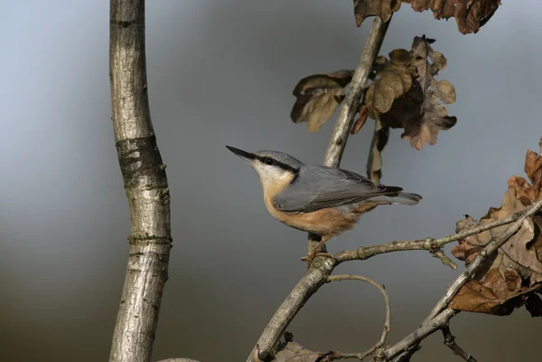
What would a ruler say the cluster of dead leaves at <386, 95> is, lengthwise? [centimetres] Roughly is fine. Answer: approx. 12 centimetres
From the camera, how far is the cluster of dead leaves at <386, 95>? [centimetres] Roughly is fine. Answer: approx. 58 centimetres
